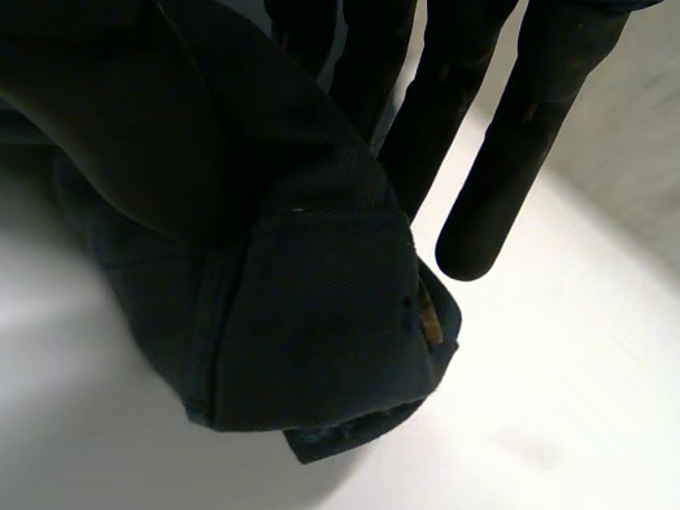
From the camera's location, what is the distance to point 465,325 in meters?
0.28

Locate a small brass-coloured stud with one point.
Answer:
(423,314)

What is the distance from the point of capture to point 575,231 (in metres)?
0.56

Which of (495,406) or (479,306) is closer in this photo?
(495,406)

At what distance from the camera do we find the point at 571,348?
13.01 inches

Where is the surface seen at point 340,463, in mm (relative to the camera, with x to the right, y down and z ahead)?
(0, 69, 167)

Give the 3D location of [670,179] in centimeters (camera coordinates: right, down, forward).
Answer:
(37.8, -8.6, 60.9)

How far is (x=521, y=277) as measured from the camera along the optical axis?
0.37 meters

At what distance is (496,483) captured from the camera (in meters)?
0.20

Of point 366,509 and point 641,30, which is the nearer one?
point 366,509

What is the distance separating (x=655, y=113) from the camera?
605 millimetres

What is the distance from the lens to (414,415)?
20.3 cm

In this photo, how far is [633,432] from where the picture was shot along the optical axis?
0.29m

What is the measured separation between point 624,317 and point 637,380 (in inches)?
3.87

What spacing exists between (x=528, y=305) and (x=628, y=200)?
0.38 metres

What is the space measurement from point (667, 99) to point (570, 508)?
0.55 meters

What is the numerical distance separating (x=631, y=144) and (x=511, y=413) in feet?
1.66

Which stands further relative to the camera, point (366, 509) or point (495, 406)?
point (495, 406)
